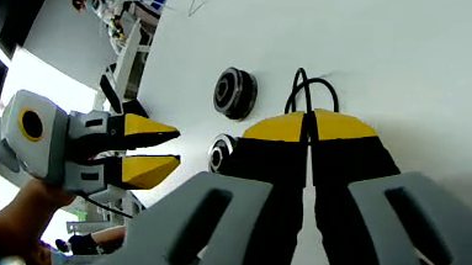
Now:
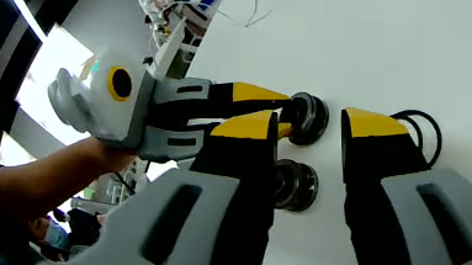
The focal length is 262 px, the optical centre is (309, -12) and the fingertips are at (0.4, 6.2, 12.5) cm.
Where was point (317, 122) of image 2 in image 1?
[245, 95]
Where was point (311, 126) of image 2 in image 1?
[239, 99]
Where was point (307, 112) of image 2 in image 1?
[234, 86]
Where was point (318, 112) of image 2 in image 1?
[245, 84]
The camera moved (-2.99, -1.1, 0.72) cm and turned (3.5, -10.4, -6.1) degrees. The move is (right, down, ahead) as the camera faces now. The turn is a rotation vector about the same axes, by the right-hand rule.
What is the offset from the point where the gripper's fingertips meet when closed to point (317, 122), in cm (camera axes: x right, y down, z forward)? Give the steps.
Match in image 1: (245, 95)
Lens distortion: too large to triangulate
Estimated depth ≈ 18.0 cm
Right of the camera ≈ 0.6 cm
Down from the camera ≈ 10.2 cm
From the fingertips = (right, down, depth) - fingertips = (0.6, 10.2, 18.0) - (0.4, 6.2, 12.5) = (0.2, 4.0, 5.5) cm
Between the fingers? no
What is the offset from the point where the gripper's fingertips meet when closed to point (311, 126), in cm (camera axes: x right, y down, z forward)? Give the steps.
Match in image 1: (239, 99)
Lens distortion: too large to triangulate
Estimated depth ≈ 17.7 cm
Right of the camera ≈ 0.1 cm
Down from the camera ≈ 10.3 cm
From the fingertips = (right, down, depth) - fingertips = (0.1, 10.3, 17.7) - (0.4, 6.2, 12.5) = (-0.3, 4.1, 5.2) cm
Between the fingers? no
